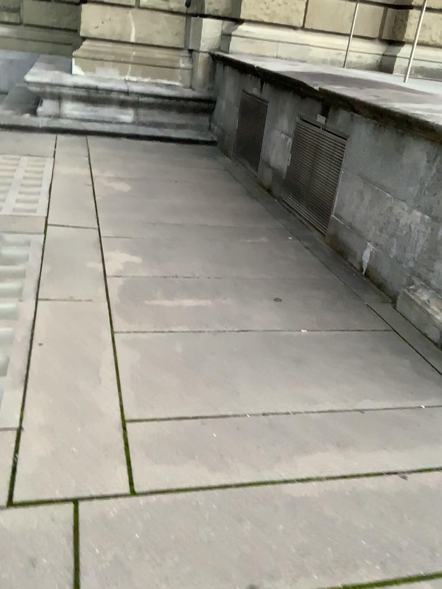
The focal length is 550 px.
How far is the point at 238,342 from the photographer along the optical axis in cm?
295

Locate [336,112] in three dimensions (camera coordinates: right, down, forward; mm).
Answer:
(961, -1518, 4551)

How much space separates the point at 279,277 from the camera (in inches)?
153

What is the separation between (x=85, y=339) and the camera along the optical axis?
278cm

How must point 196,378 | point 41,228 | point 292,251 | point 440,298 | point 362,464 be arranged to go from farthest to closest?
point 292,251 → point 41,228 → point 440,298 → point 196,378 → point 362,464

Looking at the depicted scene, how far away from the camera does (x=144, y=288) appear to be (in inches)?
135

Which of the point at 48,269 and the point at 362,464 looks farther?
the point at 48,269

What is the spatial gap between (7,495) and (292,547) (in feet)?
3.12

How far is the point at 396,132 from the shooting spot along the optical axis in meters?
3.74

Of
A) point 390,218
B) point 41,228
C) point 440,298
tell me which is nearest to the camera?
point 440,298

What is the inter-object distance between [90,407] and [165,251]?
1936mm

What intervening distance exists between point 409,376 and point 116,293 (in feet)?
5.67

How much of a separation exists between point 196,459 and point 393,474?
772 mm

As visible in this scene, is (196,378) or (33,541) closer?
(33,541)

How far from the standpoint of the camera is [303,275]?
3.99 m

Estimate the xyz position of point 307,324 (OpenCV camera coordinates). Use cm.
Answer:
(51, 18, 325)

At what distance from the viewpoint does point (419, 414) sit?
2550mm

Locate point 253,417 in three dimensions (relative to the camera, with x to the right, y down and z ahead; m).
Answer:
(0.14, 0.53, 2.39)

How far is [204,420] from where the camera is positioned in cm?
233

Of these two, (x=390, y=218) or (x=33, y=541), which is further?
(x=390, y=218)

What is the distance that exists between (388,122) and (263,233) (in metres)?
1.47

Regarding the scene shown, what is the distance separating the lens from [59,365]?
100 inches

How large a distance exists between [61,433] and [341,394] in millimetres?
1299
